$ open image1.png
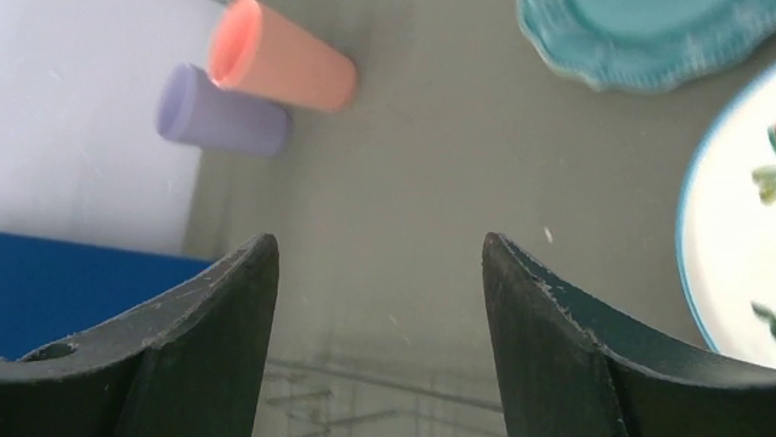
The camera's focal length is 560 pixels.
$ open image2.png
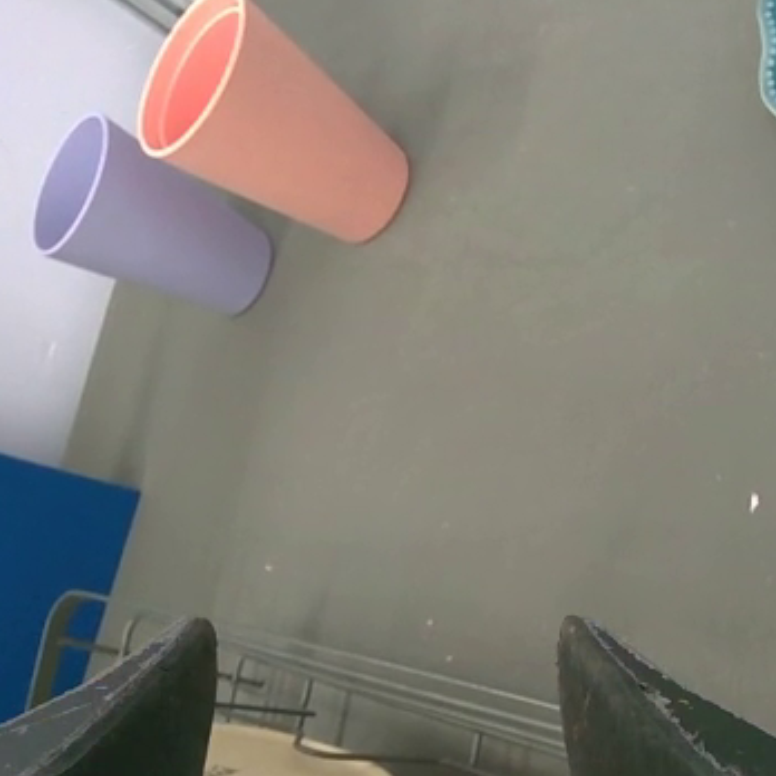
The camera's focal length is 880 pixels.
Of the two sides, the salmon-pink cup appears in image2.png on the left.
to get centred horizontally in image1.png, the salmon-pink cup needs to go right.
